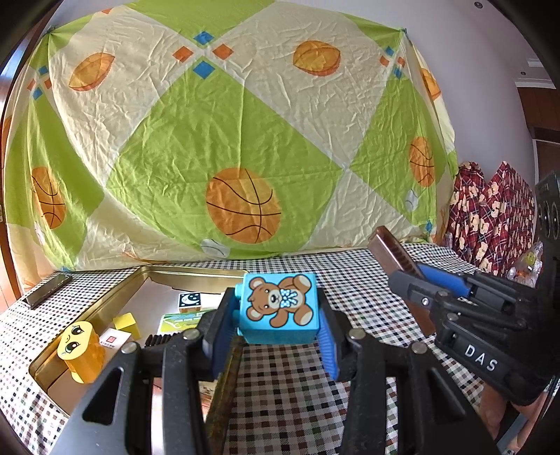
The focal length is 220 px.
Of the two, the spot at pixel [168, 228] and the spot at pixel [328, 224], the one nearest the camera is the spot at pixel [168, 228].
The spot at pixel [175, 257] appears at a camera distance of 45 cm.
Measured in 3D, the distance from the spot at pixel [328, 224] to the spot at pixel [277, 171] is 17 cm.
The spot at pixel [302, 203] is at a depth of 46 cm.
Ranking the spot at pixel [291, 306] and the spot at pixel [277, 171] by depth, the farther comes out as the spot at pixel [277, 171].
